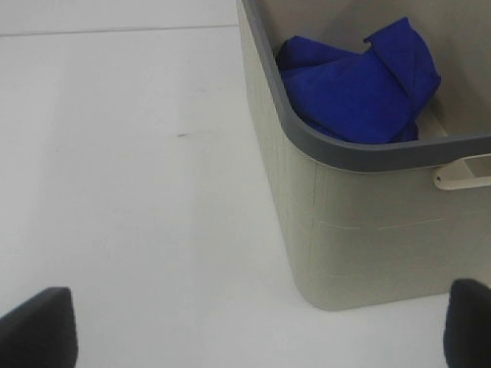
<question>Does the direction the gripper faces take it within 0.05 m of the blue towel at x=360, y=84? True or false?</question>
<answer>False.</answer>
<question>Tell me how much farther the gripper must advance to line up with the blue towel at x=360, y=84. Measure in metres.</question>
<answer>0.390 m.</answer>
